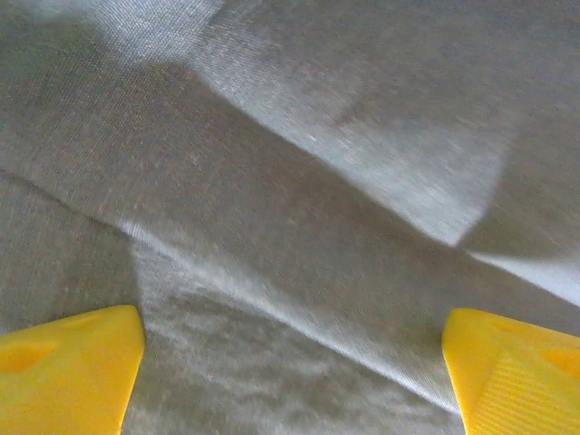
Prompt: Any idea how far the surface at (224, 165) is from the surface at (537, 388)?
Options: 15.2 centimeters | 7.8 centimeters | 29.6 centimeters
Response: 7.8 centimeters

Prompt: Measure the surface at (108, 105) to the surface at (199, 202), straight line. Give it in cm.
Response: 3.0 centimeters

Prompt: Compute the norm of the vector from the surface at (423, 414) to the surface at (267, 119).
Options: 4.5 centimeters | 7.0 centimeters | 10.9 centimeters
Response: 10.9 centimeters

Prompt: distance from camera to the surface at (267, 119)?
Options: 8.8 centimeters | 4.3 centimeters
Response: 8.8 centimeters

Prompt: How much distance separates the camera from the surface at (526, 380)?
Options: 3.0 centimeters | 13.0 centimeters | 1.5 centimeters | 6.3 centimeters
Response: 6.3 centimeters

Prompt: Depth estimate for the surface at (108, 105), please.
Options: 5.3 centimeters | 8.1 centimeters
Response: 8.1 centimeters

